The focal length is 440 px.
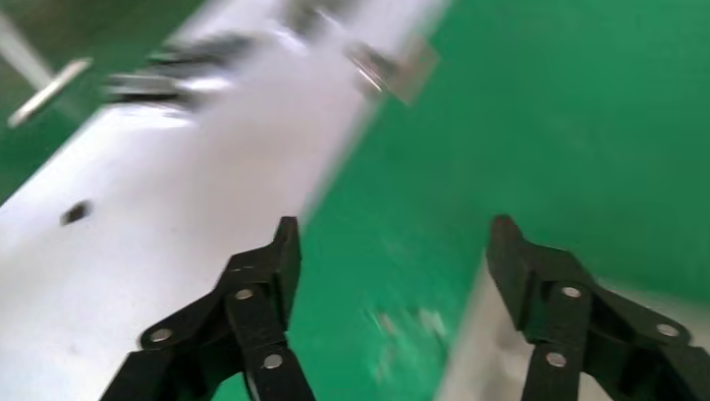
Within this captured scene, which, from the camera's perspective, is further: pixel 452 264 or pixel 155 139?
pixel 155 139

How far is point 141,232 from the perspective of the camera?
19.47 inches

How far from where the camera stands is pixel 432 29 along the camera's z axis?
405 millimetres

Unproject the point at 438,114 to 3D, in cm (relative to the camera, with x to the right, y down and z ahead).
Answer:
(6.4, -6.6, 34.0)

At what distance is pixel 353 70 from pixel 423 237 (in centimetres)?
35.7

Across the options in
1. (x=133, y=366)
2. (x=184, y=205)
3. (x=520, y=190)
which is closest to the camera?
(x=133, y=366)

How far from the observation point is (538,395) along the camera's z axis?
0.082m

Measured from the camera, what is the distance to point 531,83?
13.25 inches

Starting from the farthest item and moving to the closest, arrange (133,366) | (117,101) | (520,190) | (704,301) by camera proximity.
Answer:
(117,101) → (520,190) → (704,301) → (133,366)

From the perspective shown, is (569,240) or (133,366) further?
(569,240)

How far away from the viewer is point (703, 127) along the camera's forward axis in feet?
0.916

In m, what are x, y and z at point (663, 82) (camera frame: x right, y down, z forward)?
(0.218, -0.083, 0.309)

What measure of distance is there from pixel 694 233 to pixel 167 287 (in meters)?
0.432

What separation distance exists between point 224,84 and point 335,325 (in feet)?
1.521

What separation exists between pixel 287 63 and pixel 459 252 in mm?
445

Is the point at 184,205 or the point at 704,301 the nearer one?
the point at 704,301

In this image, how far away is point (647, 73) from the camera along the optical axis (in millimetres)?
317

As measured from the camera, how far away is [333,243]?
29.5cm

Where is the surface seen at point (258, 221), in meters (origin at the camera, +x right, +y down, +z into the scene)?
(-0.101, 0.022, 0.464)

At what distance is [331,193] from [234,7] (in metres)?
0.572

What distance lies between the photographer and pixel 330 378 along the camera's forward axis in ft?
0.802

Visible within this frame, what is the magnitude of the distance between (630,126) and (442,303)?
0.580 ft

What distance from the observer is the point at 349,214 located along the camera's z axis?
0.305 m
